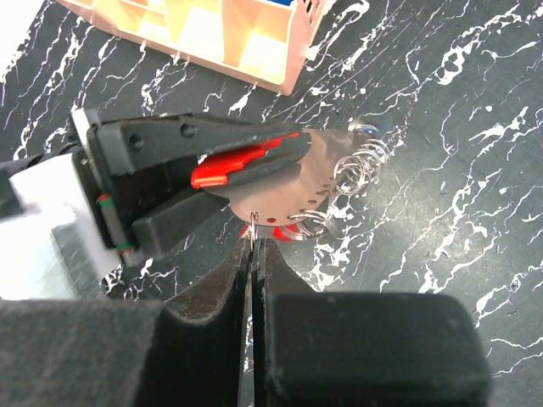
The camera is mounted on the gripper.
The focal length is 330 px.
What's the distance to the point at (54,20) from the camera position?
20.6 inches

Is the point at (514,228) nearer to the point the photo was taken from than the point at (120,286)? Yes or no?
yes

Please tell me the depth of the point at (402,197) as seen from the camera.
15.1 inches

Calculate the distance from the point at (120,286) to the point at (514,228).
20.0 inches

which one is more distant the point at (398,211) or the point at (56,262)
the point at (398,211)

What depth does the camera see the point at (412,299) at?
1.3 inches

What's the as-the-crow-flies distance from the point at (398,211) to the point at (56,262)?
13.8 inches

